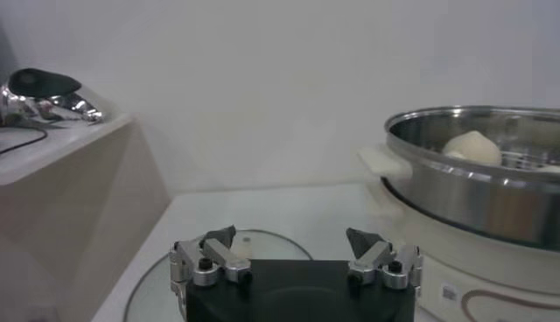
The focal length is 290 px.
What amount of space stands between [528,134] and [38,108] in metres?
0.89

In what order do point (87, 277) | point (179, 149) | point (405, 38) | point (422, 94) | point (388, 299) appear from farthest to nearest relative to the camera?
1. point (87, 277)
2. point (179, 149)
3. point (422, 94)
4. point (405, 38)
5. point (388, 299)

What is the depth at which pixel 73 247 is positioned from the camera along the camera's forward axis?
2.634 ft

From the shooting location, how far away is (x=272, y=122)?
2.211 ft

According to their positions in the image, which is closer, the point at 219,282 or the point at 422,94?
the point at 219,282

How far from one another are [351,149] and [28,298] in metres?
1.06

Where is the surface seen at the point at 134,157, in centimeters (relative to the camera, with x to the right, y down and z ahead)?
(-36.5, -1.4, 70.9)

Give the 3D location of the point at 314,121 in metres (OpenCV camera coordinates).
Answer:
(0.076, -0.096, 0.672)

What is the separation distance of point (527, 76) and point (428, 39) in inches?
9.50

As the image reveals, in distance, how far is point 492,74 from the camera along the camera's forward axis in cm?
62.4

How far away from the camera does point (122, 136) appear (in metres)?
0.69

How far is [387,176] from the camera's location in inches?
13.28

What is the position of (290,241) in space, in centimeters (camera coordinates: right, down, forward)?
(1.5, 14.1, 52.0)

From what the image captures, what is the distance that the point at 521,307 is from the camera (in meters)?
0.29

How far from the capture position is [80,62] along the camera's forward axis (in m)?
0.63

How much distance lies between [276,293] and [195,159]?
0.62m

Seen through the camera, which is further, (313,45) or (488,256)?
(313,45)

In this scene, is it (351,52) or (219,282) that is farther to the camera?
(351,52)

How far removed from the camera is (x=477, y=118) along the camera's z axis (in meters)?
0.46

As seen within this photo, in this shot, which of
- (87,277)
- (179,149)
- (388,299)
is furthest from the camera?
(87,277)

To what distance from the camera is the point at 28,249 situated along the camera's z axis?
80.6cm

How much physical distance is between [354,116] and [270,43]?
0.25m

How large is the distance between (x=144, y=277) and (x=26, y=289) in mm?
706
